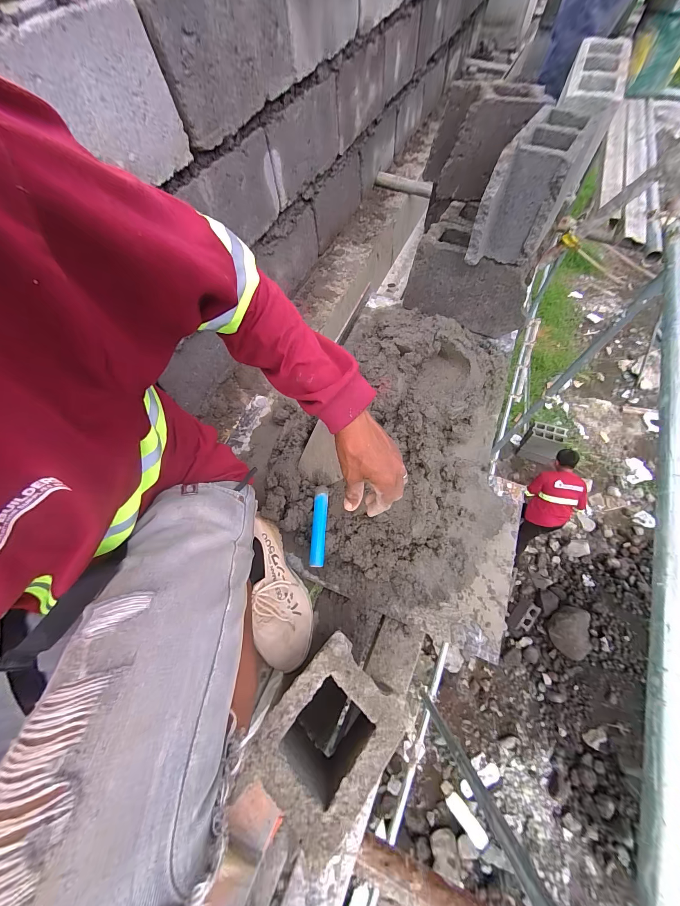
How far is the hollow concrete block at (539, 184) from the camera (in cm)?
64.9
